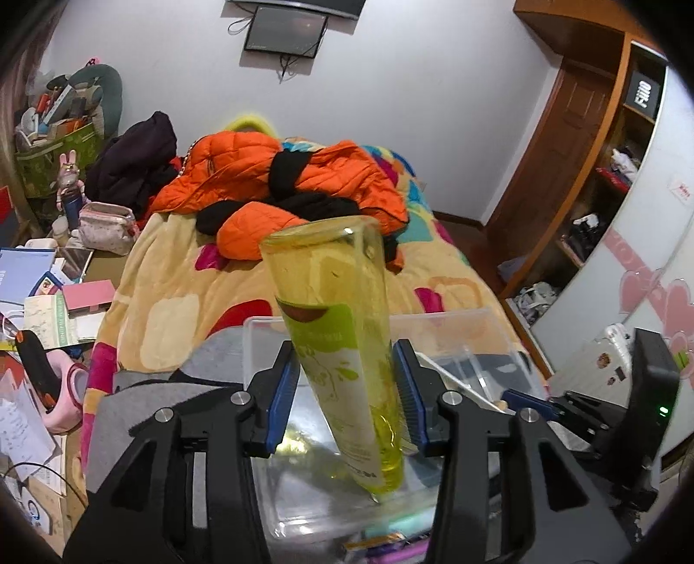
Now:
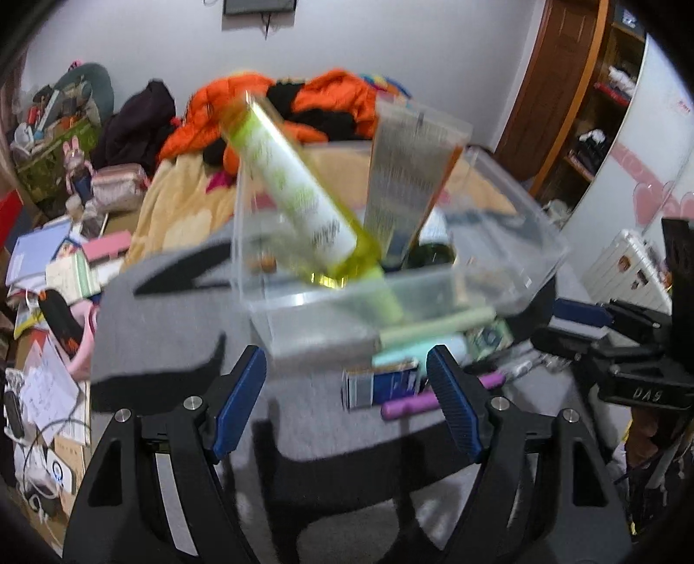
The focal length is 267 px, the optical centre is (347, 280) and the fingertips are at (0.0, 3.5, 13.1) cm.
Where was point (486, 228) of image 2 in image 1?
[479, 381]
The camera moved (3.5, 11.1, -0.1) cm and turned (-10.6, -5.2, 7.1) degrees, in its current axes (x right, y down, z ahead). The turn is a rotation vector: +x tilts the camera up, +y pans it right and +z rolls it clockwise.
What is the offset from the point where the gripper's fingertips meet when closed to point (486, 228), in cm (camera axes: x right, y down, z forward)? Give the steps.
Same point in image 1: (479, 381)
Lens distortion: too large to triangulate
Estimated depth: about 27.9 cm
Right of the camera: about 16.2 cm
Down from the camera: about -6.0 cm
From the fingertips = (right, down, depth) - fingertips = (16.2, -6.0, 27.9) - (0.0, 3.5, 13.1) = (16.2, -9.5, 14.8) cm
Between the fingers? no
